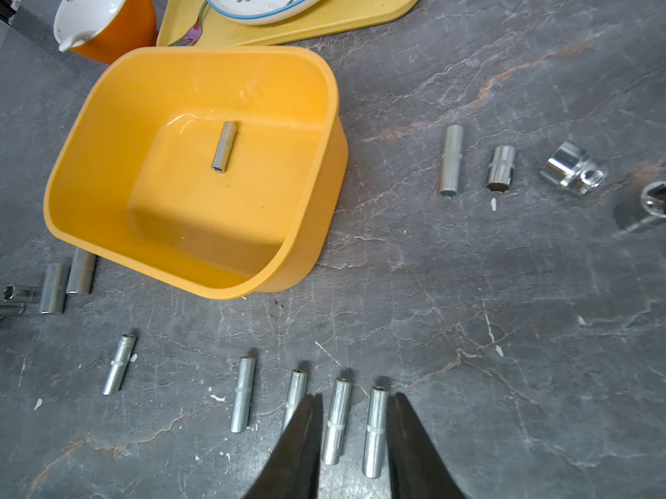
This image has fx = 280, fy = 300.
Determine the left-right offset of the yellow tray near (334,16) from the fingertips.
Around 20 millimeters to the left.
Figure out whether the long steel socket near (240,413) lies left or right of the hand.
Left, that's it.
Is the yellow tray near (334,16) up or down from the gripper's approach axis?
You'd move up.
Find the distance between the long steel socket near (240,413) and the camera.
Roughly 200 millimeters from the viewpoint.
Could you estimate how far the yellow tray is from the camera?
The depth is 270 millimeters.
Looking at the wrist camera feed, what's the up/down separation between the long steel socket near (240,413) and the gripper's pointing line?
100 millimeters down.
